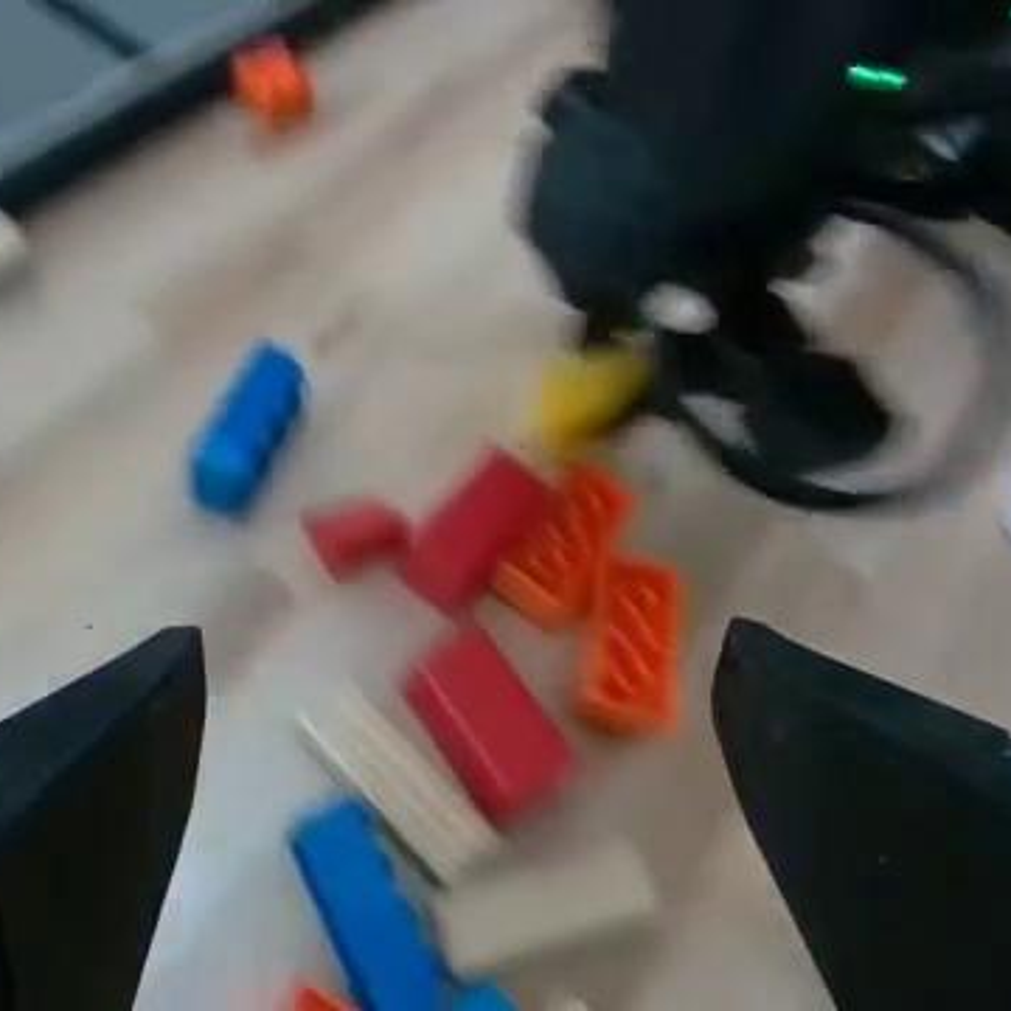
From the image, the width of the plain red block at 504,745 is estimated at 36 millimeters.
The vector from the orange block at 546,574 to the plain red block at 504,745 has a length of 75 millimeters.
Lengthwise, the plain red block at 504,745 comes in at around 63 millimeters.
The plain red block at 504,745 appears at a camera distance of 309 millimeters.
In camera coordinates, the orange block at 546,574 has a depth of 354 millimeters.
